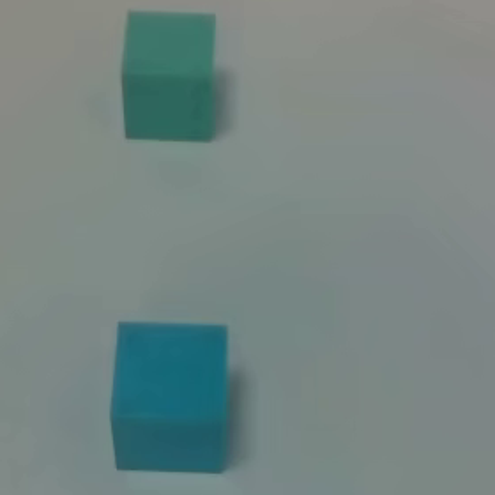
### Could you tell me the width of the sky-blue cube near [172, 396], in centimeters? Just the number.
4.1

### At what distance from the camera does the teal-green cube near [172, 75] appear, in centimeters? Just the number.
47.5

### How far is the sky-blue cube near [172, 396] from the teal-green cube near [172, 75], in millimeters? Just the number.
171

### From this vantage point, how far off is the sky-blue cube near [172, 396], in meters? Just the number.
0.375

